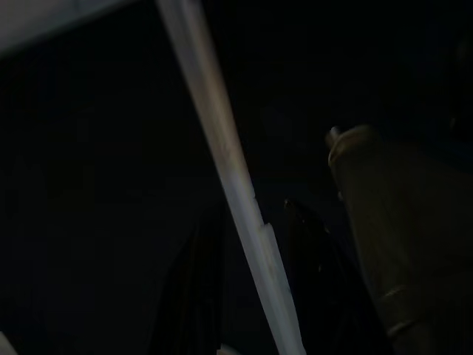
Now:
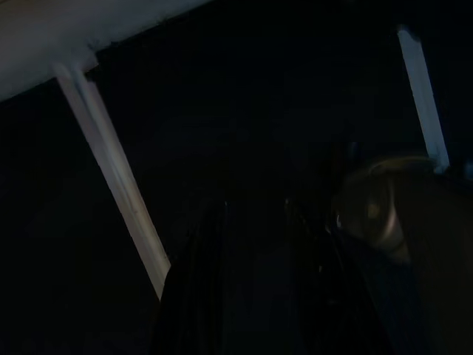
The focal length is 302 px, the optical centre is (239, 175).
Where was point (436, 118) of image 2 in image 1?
out of view
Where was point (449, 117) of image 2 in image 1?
out of view
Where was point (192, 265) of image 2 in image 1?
on the gripper
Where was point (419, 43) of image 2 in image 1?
out of view
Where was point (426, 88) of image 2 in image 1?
out of view
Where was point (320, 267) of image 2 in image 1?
on the gripper
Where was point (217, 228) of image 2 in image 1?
on the gripper
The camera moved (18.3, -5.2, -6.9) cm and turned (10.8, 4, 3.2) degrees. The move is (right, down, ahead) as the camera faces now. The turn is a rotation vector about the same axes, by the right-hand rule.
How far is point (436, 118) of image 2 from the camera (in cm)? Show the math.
Same point in image 1: out of view, so can't triangulate
Depth ≈ 56.5 cm
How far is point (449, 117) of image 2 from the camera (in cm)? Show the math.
Same point in image 1: out of view, so can't triangulate
Depth ≈ 56.1 cm
